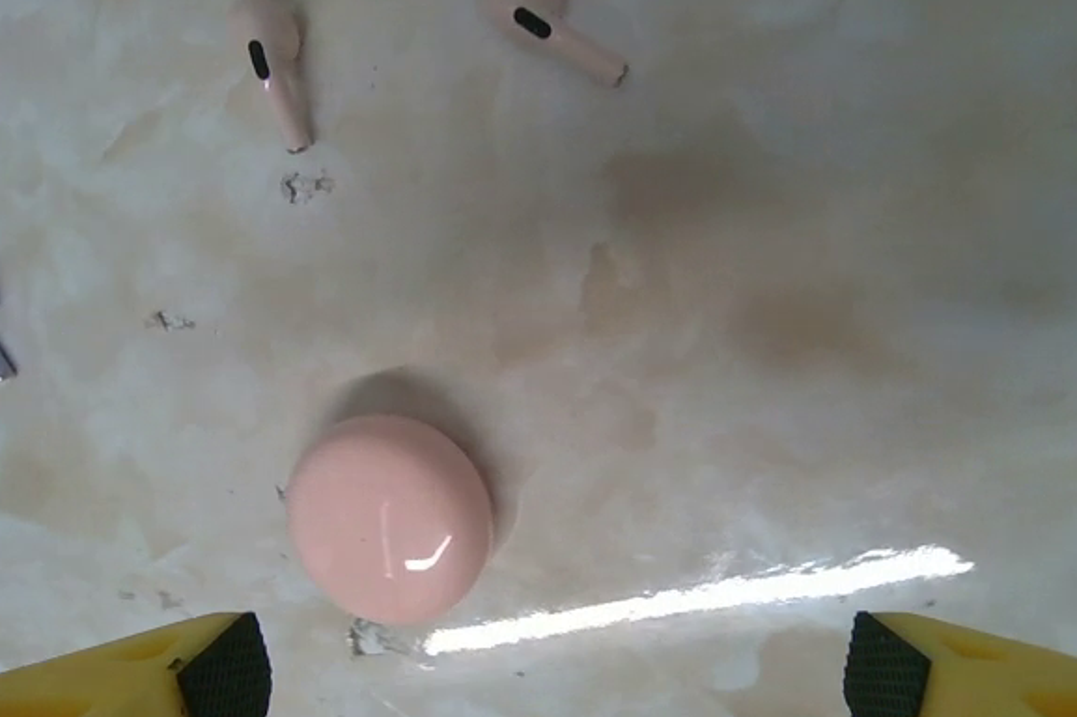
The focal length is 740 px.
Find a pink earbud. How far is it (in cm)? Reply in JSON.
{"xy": [262, 19], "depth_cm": 16.6}
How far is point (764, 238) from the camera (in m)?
0.147
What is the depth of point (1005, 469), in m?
0.143
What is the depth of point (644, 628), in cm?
16.9
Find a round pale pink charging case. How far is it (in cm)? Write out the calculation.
Position in the image: (391, 505)
Endpoints: (317, 445), (466, 594)
Apparent size = sqrt((466 - 317)^2 + (594 - 445)^2) = 211 px
Physical size ≈ 4.8 cm
Depth = focal length * physical size / apparent size = 740 * 4.8 / 211 = 16.8 cm
